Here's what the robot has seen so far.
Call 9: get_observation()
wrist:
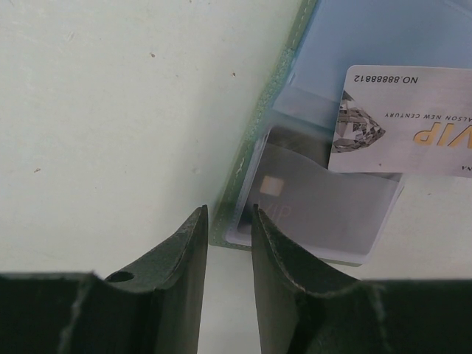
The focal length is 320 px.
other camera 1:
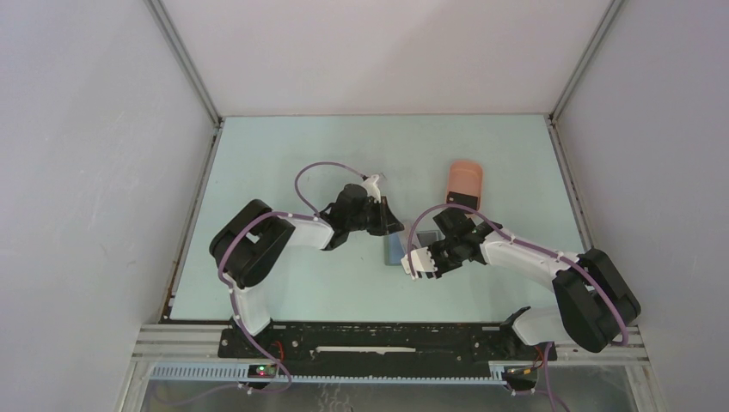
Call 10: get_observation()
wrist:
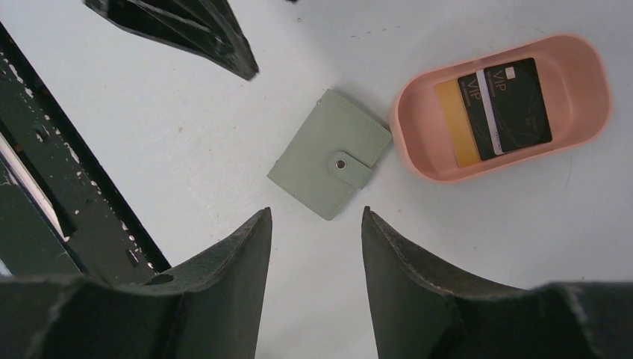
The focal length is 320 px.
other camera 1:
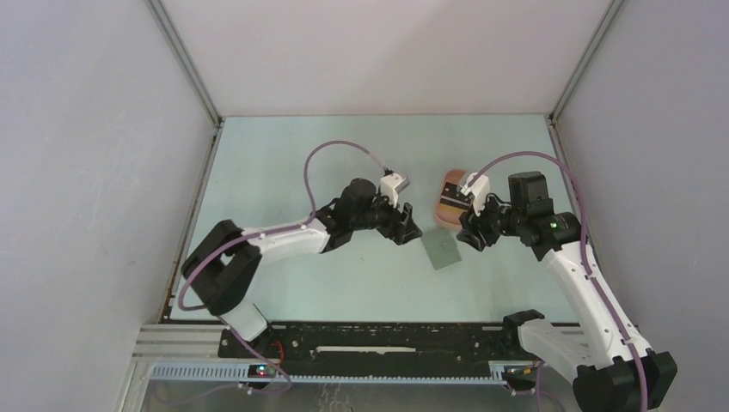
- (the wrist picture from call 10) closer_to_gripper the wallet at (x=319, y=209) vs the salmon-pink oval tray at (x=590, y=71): wallet
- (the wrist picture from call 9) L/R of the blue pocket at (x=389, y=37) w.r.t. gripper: right
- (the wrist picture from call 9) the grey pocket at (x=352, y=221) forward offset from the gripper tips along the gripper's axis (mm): 8
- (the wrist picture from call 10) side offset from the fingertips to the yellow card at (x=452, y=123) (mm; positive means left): -134
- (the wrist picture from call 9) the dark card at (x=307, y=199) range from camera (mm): 158
